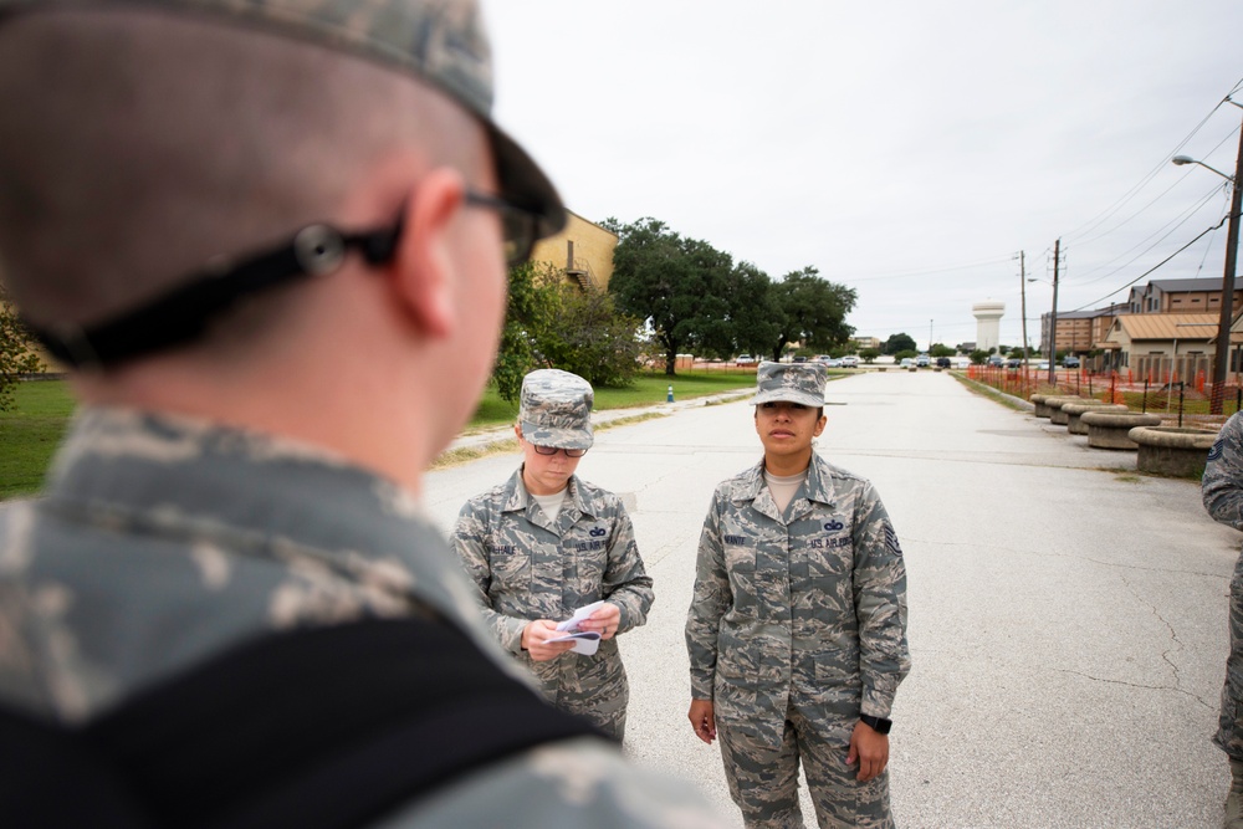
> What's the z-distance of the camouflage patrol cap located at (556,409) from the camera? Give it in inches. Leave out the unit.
79.2
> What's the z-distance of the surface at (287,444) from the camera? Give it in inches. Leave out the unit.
31.0
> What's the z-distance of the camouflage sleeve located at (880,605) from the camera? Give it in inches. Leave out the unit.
72.6
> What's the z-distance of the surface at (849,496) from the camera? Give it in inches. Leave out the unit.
74.7
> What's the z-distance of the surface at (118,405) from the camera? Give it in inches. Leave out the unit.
30.9
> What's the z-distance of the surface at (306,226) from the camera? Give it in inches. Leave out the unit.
31.0
